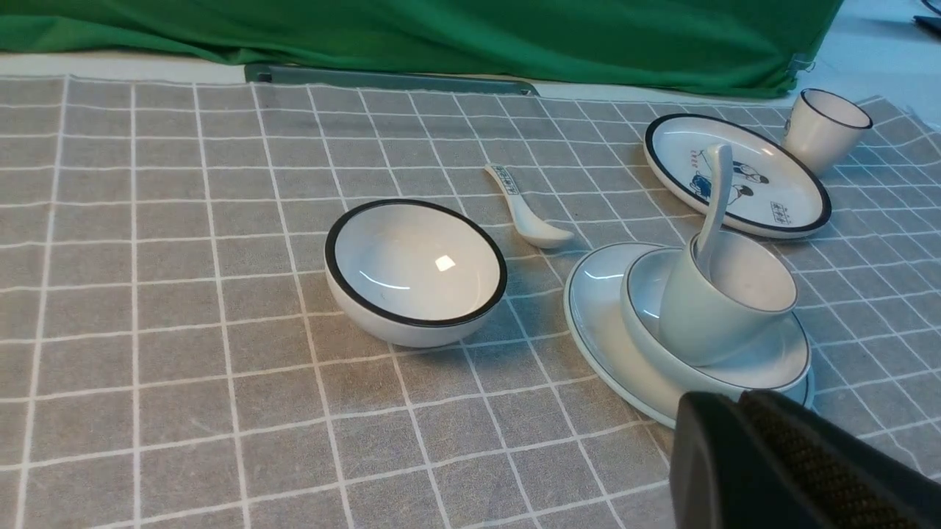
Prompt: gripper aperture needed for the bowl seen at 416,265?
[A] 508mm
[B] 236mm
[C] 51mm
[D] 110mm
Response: [D] 110mm

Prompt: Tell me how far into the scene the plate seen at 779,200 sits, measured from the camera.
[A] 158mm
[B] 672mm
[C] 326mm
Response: [B] 672mm

